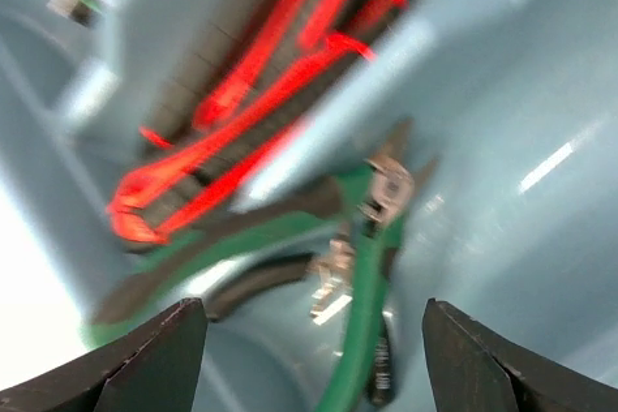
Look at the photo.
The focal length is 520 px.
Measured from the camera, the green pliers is 21.9 centimetres away.
